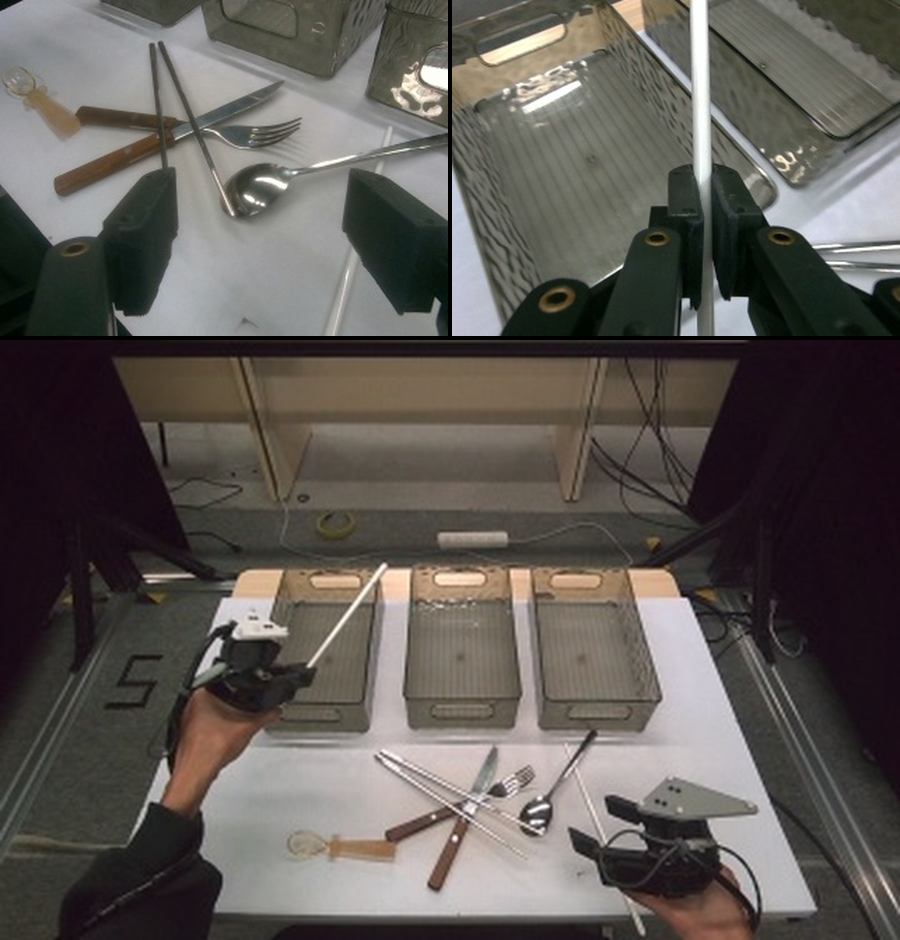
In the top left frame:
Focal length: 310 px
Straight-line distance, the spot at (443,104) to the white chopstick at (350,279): 14.1cm.
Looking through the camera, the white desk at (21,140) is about 28.4cm away.
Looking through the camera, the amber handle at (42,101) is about 30.2cm away.
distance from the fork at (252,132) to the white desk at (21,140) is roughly 21.3cm
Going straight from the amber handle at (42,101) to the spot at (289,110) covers 23.7cm.
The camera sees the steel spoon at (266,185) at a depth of 20.7cm.
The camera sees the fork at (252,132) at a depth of 24.5cm.
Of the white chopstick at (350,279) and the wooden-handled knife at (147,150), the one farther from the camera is the wooden-handled knife.
